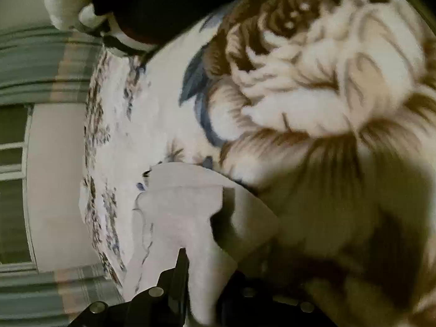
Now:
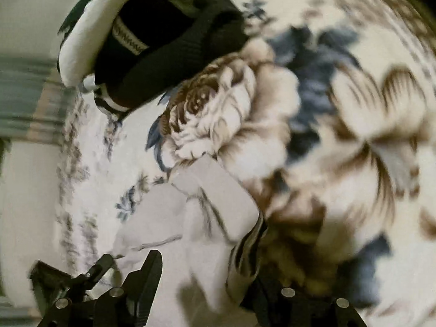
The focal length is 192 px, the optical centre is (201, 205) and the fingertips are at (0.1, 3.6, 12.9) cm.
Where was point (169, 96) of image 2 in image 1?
[222, 15]
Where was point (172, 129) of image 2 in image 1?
[233, 64]
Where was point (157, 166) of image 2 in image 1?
[201, 134]
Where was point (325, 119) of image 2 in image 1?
out of view
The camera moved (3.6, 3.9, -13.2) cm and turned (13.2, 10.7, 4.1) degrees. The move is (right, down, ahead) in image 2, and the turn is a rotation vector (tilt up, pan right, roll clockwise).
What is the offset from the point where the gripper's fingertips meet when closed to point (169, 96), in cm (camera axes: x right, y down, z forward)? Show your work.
Match in image 1: (222, 15)
Lens distortion: too large to triangulate
Depth by eye ≈ 26.9 cm
Right of the camera ≈ -5.0 cm
Down from the camera ≈ -17.3 cm
Offset = (right, down, depth) − fingertips = (-5.0, -17.3, 26.9) − (0.1, 3.6, 12.9) = (-5.1, -20.9, 14.0) cm
Between the fingers? no
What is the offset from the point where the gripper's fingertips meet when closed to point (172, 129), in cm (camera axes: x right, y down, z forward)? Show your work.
Match in image 1: (233, 64)
Lens distortion: too large to triangulate
Depth by eye ≈ 26.2 cm
Right of the camera ≈ -4.3 cm
Down from the camera ≈ -11.0 cm
Offset = (right, down, depth) − fingertips = (-4.3, -11.0, 26.2) − (0.1, 3.6, 12.9) = (-4.4, -14.6, 13.3) cm
Between the fingers? no
